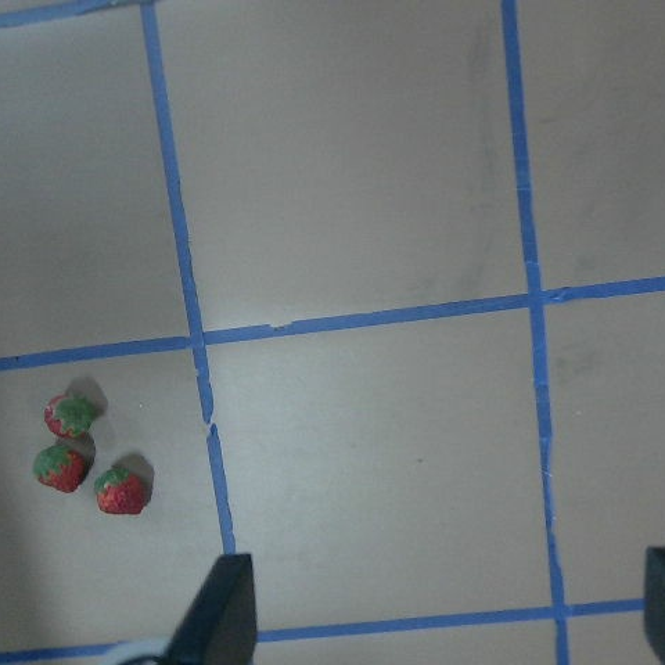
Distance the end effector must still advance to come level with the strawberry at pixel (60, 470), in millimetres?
Moving straight along its axis, the tool tip reaches the level of the strawberry at pixel (60, 470) after 286 mm.

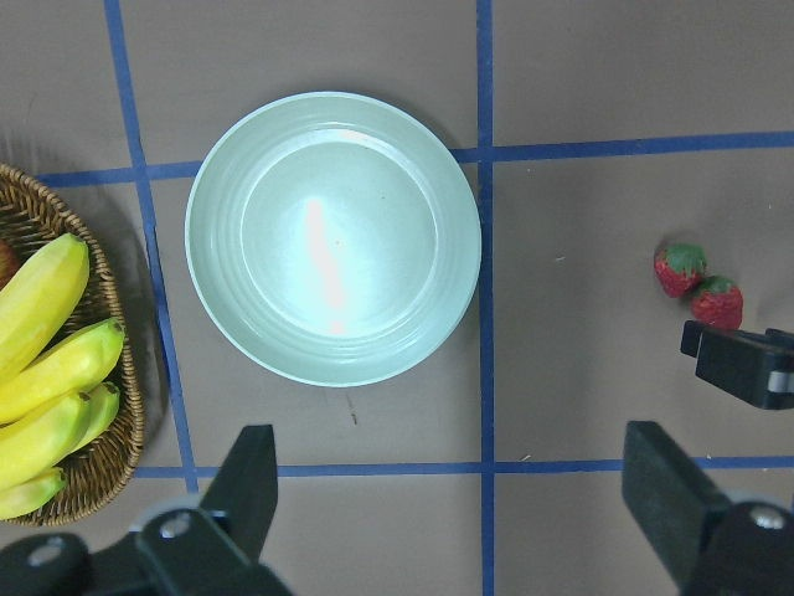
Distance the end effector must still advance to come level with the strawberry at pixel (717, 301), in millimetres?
Moving straight along its axis, the tool tip reaches the level of the strawberry at pixel (717, 301) after 229 mm.

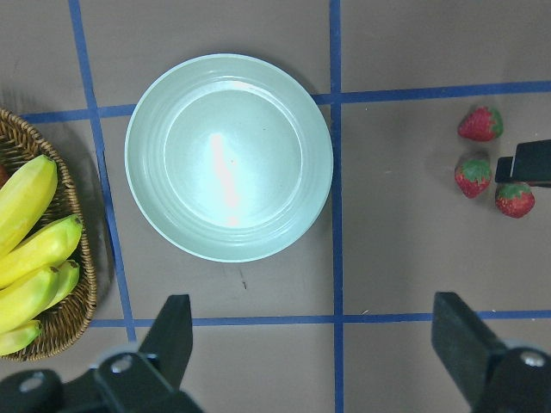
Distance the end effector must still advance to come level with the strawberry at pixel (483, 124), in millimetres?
Moving straight along its axis, the tool tip reaches the level of the strawberry at pixel (483, 124) after 224 mm.

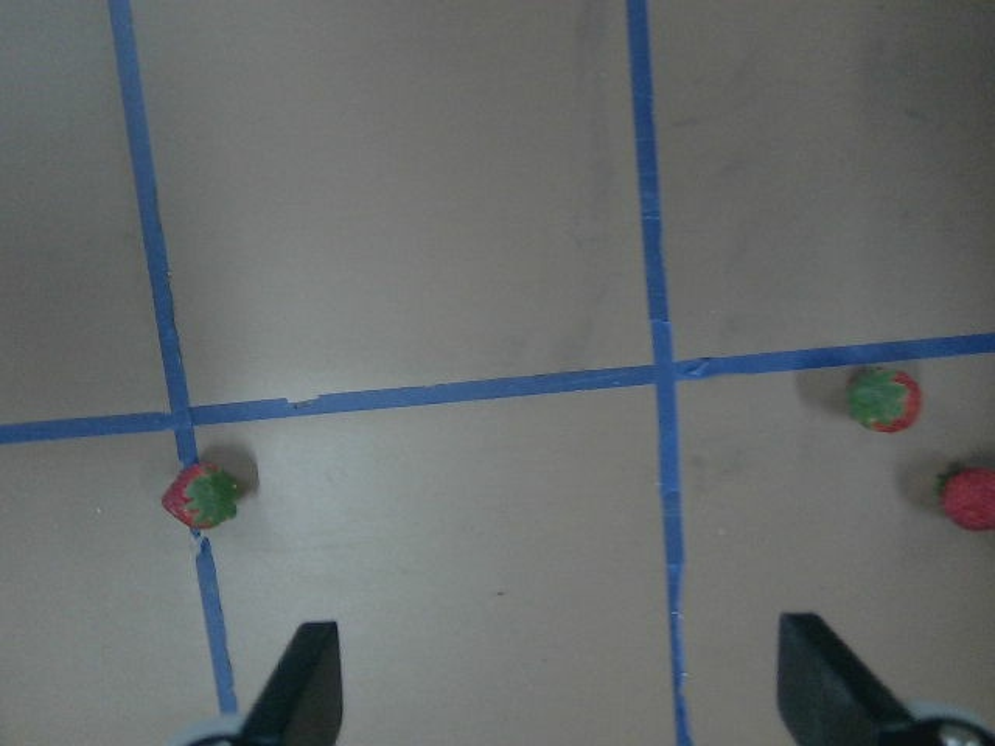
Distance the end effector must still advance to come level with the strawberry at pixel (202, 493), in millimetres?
Moving straight along its axis, the tool tip reaches the level of the strawberry at pixel (202, 493) after 175 mm.

